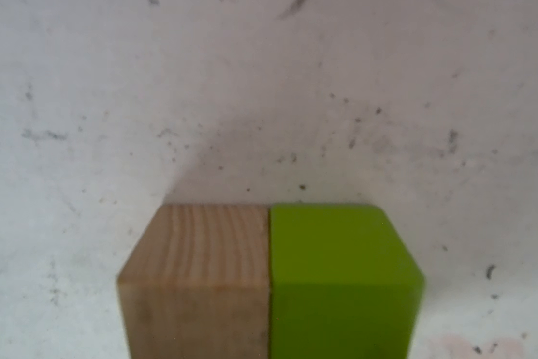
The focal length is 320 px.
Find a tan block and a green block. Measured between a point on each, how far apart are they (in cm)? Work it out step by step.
Tan block: at (200, 293), depth ≈ 6.1 cm
Green block: at (340, 293), depth ≈ 6.1 cm
Gap in the image plane ≈ 2.6 cm
Depth gap = 6.1 - 6.1 = 0.0 cm
Total distance = sqrt(gap in the image plane^2 + depth gap^2) = sqrt(2.6^2 + 0.0^2) = 2.6 cm
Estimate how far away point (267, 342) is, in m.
0.07
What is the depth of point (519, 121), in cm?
8.1
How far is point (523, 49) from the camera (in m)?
0.07
